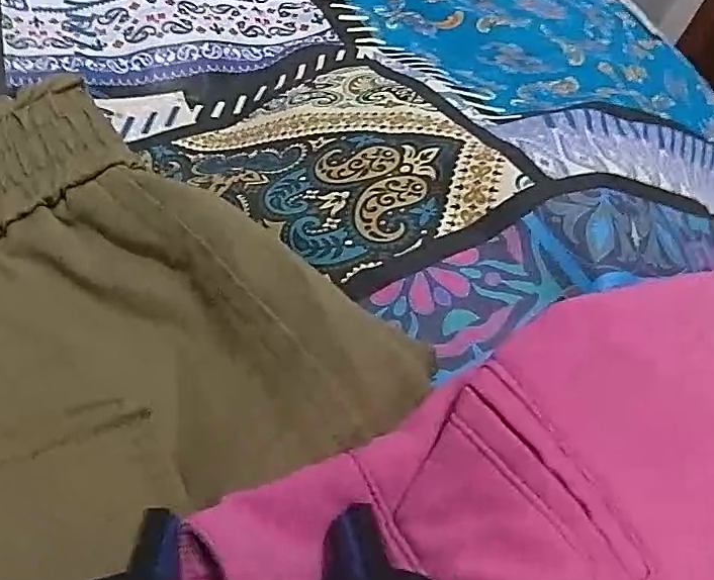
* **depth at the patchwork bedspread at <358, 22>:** 299 mm
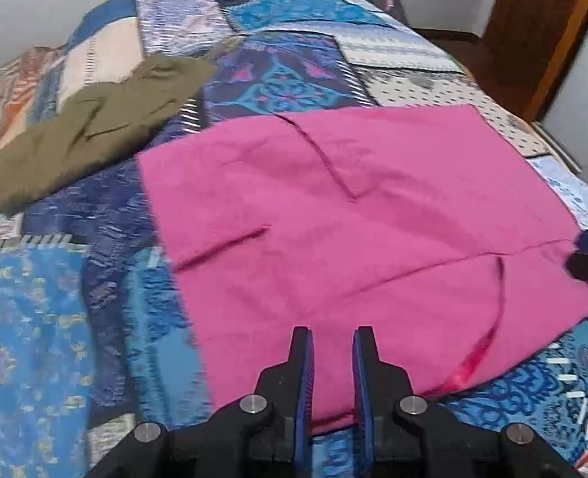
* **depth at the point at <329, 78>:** 393 mm
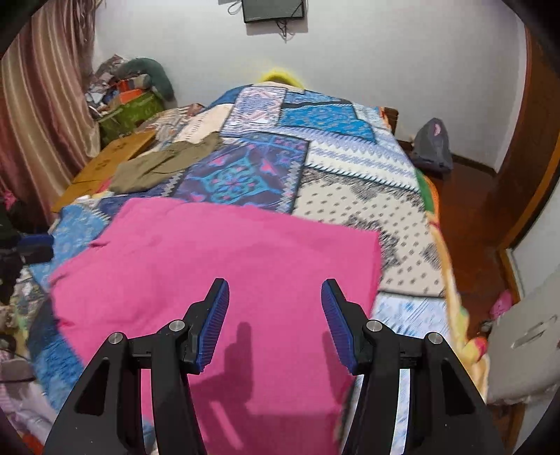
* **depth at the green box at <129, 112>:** 1160 mm
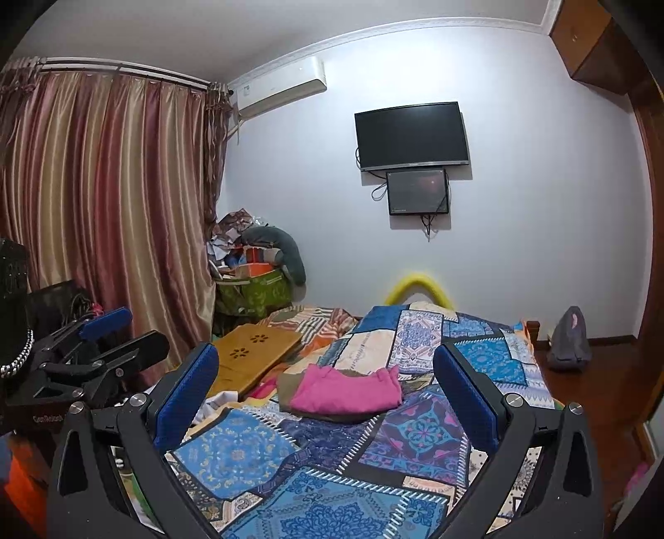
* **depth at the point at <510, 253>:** 1362 mm
